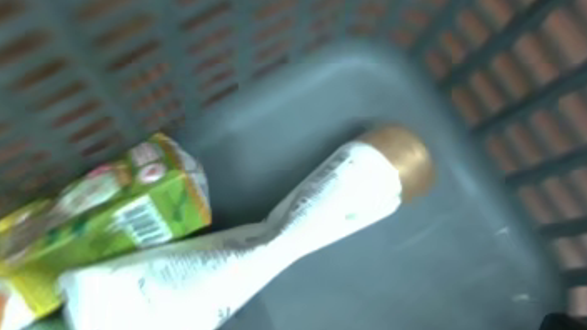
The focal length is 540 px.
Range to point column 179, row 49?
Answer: 23.9 cm.
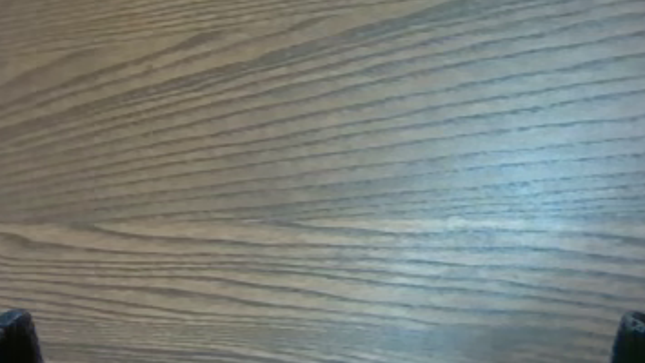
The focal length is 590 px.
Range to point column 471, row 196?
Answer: 30.3 cm.
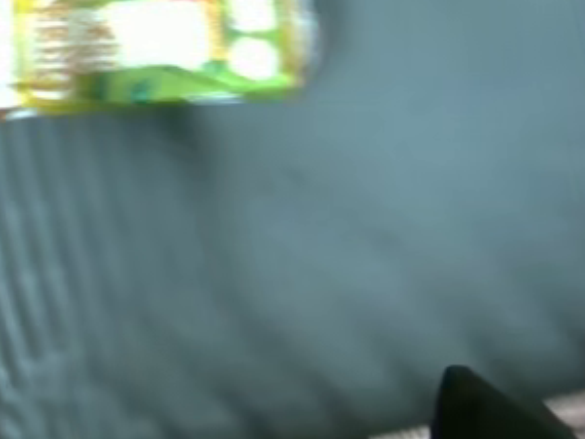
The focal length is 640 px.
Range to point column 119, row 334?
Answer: 28.3 cm.
